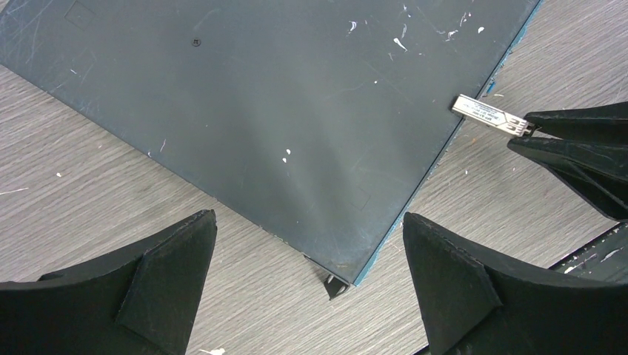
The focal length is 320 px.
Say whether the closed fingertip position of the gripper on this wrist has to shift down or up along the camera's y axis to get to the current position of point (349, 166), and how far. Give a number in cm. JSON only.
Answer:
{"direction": "up", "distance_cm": 2.7}

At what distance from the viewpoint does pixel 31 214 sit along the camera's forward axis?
23.7 centimetres

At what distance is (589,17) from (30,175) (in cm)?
49.7

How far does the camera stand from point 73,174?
0.785 ft

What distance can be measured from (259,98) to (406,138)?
0.11 meters

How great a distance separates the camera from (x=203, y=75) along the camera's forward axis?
208 mm

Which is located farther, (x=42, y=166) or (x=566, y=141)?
(x=42, y=166)

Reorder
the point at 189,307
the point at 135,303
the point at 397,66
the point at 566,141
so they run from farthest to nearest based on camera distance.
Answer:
the point at 397,66 > the point at 566,141 > the point at 189,307 > the point at 135,303

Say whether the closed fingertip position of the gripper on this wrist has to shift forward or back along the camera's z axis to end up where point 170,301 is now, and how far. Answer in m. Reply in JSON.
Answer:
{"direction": "back", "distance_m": 0.048}

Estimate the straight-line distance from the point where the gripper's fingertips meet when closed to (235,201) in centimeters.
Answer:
8.4

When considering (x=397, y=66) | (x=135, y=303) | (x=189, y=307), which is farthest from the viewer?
(x=397, y=66)

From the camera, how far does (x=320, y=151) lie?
22.4 centimetres

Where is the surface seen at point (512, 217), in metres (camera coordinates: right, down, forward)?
(0.189, 0.036, 0.301)

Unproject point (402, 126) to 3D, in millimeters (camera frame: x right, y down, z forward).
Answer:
(65, -38, 232)

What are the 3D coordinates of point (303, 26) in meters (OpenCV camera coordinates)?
(-0.007, -0.104, 0.216)

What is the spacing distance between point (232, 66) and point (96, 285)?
173 mm

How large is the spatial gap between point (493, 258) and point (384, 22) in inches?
7.54

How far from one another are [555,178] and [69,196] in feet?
1.39

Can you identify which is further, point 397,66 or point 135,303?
point 397,66

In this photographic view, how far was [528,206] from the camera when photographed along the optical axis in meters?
0.30

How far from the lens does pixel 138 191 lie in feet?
0.81

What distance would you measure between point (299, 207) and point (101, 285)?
0.523 ft

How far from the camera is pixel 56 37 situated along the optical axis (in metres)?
0.19

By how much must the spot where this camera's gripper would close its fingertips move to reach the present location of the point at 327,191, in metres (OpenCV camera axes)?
(0.012, -0.010, 0.077)

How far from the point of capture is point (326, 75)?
0.22 meters

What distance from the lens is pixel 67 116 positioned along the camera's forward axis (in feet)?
0.77

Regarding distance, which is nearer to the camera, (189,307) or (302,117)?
(189,307)
